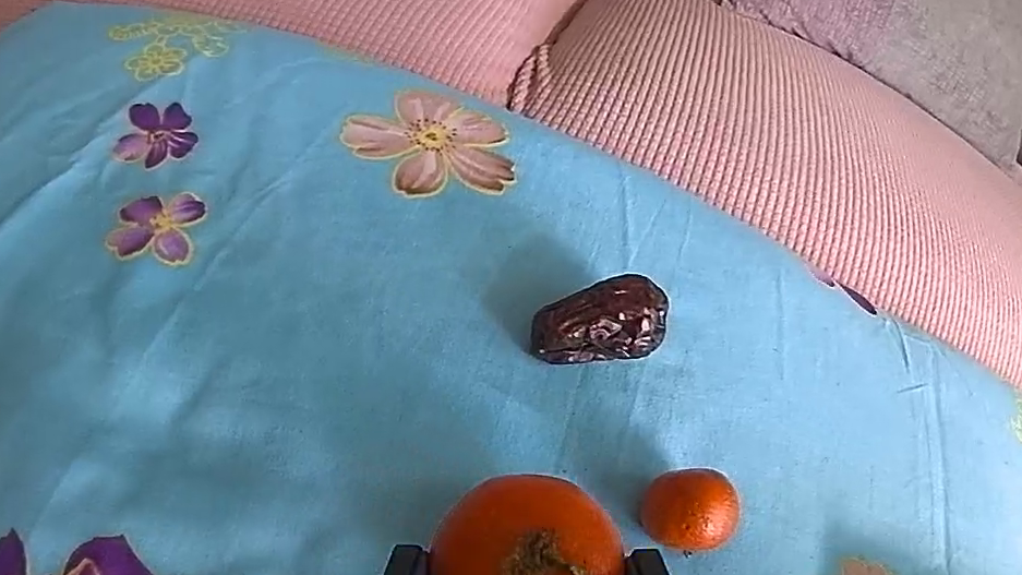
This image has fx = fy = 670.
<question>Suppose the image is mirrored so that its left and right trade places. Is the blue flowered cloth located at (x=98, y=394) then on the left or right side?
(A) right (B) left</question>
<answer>A</answer>
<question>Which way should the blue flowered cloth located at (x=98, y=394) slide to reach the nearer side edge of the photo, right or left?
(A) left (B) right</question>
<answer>A</answer>
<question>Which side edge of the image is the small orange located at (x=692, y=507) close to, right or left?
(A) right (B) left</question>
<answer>A</answer>
